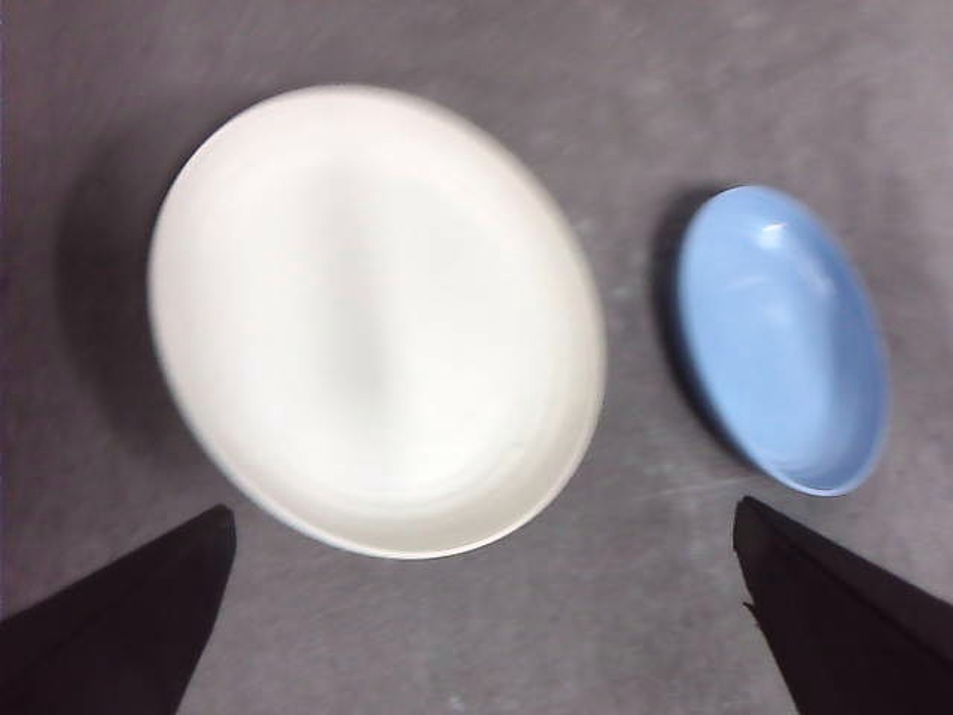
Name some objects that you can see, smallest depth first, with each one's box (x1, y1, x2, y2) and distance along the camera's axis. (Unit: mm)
- white bowl: [149, 86, 605, 559], 297 mm
- blue oval dish: [675, 186, 889, 496], 456 mm

